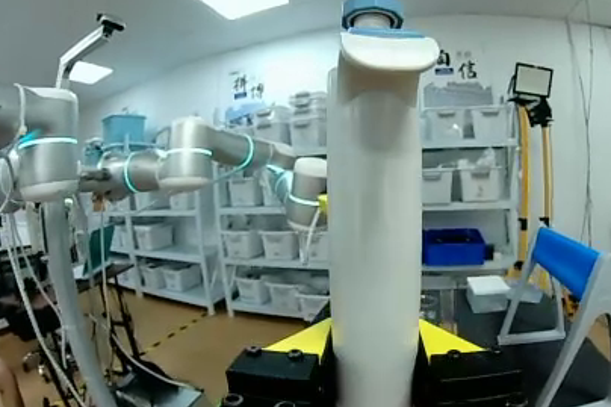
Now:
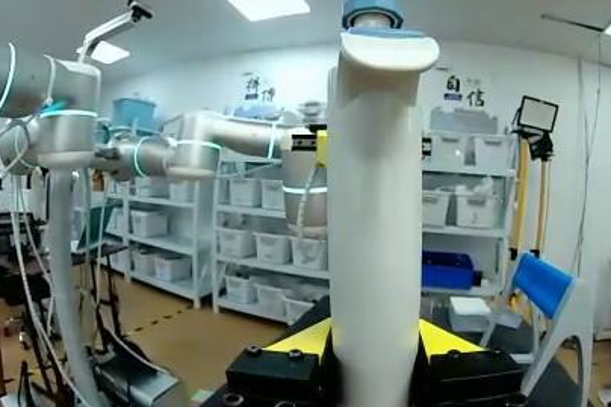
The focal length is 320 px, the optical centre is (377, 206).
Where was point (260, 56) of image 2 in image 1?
[245, 54]
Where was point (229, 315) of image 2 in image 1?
[244, 318]
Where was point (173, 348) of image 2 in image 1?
[192, 360]
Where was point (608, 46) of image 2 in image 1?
[596, 5]
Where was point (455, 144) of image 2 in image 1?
[452, 119]
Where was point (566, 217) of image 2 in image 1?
[571, 181]
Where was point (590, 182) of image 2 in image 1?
[592, 144]
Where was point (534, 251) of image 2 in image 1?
[543, 219]
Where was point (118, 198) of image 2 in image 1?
[120, 216]
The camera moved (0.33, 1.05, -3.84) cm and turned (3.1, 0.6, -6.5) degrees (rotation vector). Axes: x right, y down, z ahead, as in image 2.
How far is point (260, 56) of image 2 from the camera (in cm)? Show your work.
Same point in image 1: (245, 54)
Lens distortion: too large to triangulate
Depth by eye: about 296.0 cm
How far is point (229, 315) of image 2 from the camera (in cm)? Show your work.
Same point in image 1: (244, 318)
Lens distortion: too large to triangulate
Depth by eye: about 247.1 cm
